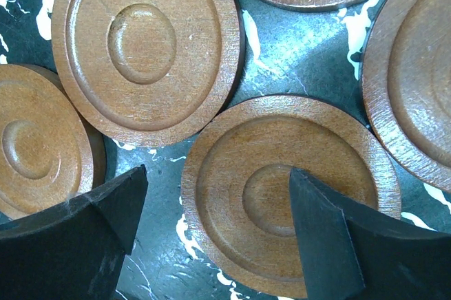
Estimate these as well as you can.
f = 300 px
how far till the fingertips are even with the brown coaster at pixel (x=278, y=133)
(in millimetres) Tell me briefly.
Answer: The approach-axis offset between the TCP and the brown coaster at pixel (x=278, y=133) is 14 millimetres.
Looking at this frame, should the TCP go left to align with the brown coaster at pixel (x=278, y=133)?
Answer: No.
